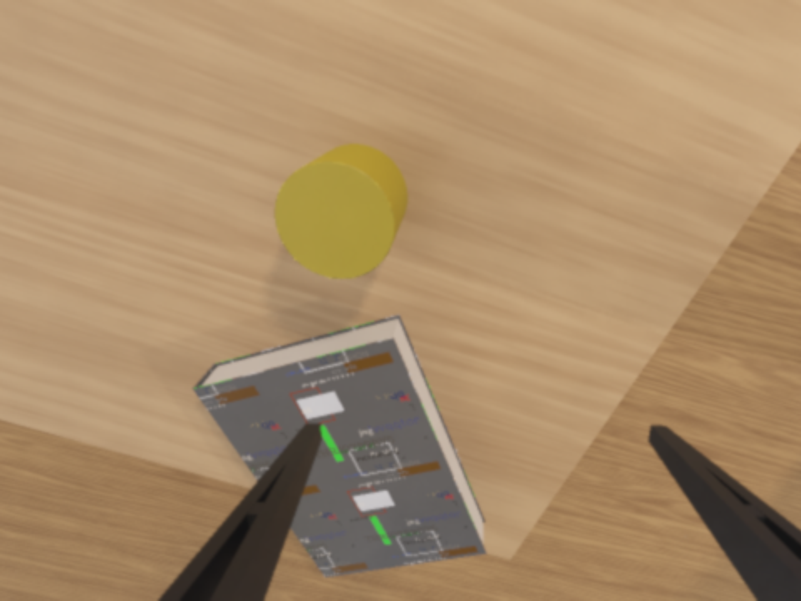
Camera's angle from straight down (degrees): 28
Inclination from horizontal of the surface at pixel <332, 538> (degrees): 0
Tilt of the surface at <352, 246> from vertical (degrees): 90
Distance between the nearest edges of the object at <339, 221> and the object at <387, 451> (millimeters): 44
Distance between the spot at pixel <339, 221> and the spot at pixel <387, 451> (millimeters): 148
